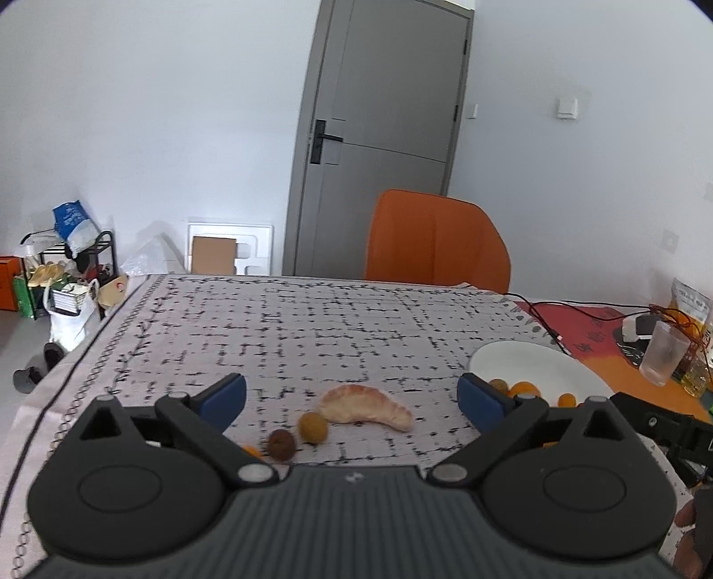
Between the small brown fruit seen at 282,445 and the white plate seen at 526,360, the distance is 31 cm.
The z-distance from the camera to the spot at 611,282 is 80 cm.
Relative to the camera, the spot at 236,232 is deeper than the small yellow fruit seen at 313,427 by 139 cm.
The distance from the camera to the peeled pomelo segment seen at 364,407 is 29 cm.
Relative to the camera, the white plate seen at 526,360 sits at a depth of 38 cm.
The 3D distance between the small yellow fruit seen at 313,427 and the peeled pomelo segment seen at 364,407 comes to 6 cm.
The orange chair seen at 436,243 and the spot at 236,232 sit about 113 cm from each other.
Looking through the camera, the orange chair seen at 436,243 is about 91 cm away.
